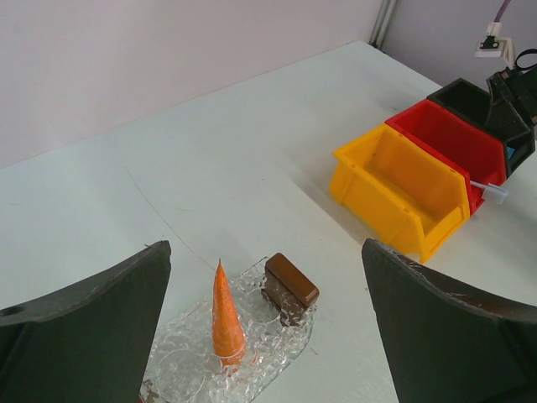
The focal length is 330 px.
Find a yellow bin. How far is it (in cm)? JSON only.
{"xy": [409, 196], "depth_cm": 51.0}
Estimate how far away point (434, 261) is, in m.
0.45
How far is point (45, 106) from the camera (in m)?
0.45
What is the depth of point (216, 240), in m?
0.43
